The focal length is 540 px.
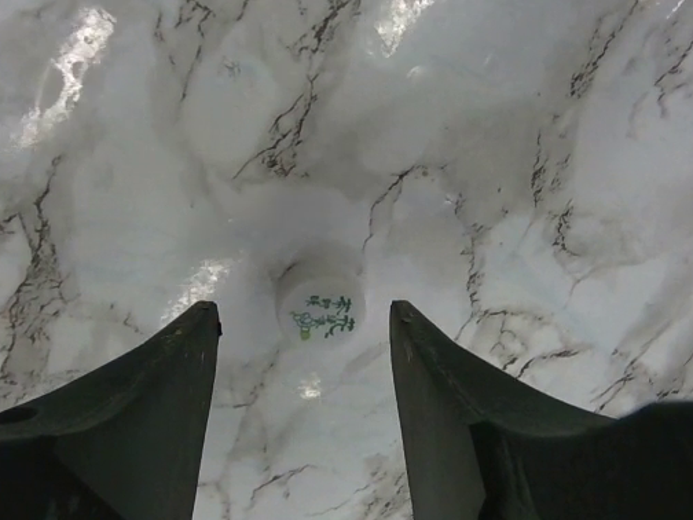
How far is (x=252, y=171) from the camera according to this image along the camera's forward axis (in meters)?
0.17

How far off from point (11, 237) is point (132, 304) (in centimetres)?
4.3

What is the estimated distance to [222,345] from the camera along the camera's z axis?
0.623ft

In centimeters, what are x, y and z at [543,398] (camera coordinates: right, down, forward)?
(3.0, 2.1, 8.3)

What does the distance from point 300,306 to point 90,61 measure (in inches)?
3.92

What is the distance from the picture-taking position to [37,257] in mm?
169

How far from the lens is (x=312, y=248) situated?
0.585 ft

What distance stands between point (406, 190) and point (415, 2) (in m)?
0.06

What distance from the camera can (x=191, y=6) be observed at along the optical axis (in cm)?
14.5

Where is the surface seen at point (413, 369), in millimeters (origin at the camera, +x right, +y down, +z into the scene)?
(13, 22, 108)

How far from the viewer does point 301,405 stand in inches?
8.03

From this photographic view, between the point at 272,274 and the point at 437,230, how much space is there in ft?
0.19

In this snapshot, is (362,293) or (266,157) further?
(362,293)

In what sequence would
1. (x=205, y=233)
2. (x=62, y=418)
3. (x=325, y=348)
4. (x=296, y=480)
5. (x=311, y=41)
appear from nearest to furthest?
(x=62, y=418), (x=311, y=41), (x=205, y=233), (x=325, y=348), (x=296, y=480)

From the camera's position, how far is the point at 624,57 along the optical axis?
16.4 cm

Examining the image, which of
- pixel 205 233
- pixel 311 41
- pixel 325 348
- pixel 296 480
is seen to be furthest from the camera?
pixel 296 480

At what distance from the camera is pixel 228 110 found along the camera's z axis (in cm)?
15.7

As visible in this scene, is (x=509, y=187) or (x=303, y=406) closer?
(x=509, y=187)

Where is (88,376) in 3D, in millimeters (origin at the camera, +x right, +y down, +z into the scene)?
(-45, 20, 93)

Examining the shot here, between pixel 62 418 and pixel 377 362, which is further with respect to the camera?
pixel 377 362

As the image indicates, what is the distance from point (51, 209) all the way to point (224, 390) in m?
0.09

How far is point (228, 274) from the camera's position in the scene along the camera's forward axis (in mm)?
179

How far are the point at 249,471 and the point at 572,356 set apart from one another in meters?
0.13
